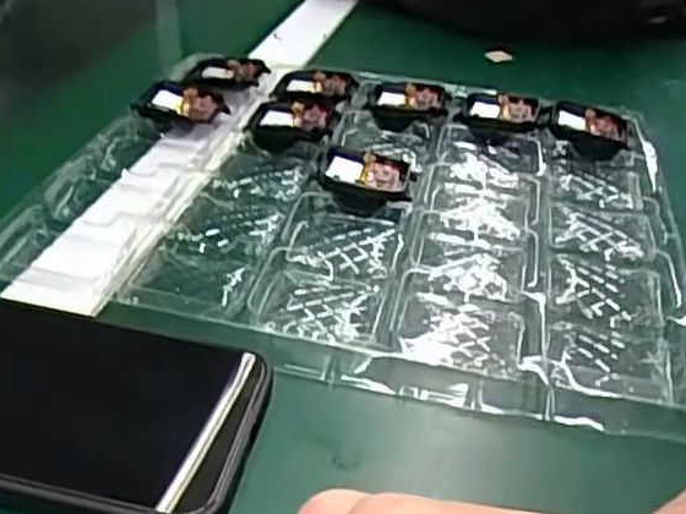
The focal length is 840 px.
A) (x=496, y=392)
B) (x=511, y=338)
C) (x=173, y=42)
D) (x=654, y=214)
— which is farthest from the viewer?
(x=173, y=42)

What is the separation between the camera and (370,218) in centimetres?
38.7

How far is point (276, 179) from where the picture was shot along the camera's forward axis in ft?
1.37

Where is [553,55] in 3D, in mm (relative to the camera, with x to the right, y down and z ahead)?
(156, -150, 626)

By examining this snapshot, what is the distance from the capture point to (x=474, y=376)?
29.8 cm

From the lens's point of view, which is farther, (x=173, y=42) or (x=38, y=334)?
(x=173, y=42)

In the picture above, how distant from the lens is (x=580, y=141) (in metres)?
0.46

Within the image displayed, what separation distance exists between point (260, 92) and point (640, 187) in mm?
217

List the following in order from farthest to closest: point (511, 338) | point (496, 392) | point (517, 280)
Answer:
point (517, 280) → point (511, 338) → point (496, 392)

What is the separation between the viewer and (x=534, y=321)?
328 mm

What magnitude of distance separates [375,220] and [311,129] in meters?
0.08

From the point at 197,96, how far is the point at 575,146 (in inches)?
8.32

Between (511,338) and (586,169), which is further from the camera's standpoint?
(586,169)

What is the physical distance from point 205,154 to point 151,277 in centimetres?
11.8

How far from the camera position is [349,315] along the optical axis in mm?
326

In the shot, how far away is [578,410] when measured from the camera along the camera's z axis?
286mm

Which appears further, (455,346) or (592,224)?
(592,224)

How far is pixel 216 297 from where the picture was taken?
325 millimetres

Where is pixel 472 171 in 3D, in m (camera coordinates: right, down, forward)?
(0.067, -0.044, 0.434)

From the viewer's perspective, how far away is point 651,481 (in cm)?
27.7

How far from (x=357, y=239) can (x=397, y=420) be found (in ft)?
0.35

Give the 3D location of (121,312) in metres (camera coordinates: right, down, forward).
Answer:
(-0.082, 0.021, 0.306)

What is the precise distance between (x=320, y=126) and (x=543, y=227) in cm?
13.4
